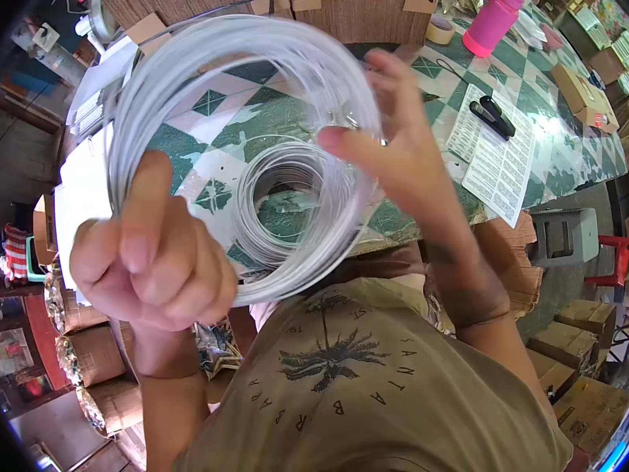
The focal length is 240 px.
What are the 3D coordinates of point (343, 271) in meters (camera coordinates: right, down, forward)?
(0.068, 0.085, 0.565)

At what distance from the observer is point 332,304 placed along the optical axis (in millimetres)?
387

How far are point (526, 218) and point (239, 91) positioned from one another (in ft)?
3.292

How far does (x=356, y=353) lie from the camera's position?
0.823 feet

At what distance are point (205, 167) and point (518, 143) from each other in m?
0.717

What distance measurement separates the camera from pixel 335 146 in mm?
160

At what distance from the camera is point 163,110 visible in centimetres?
43.6

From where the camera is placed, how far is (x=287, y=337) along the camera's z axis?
0.329 m

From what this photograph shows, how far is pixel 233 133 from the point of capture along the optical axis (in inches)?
17.14

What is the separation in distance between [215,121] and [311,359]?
47.2 centimetres

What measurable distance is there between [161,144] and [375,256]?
0.565m

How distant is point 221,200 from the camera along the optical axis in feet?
1.401

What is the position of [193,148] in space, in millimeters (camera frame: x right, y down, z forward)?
(-254, -179, 434)

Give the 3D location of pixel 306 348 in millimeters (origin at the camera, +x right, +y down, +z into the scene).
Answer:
(-11, 147, 294)

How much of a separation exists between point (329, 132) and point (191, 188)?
1.220ft

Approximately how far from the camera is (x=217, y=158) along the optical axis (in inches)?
16.94

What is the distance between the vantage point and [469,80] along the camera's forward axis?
40.9cm

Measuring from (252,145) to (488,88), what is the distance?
0.589 meters
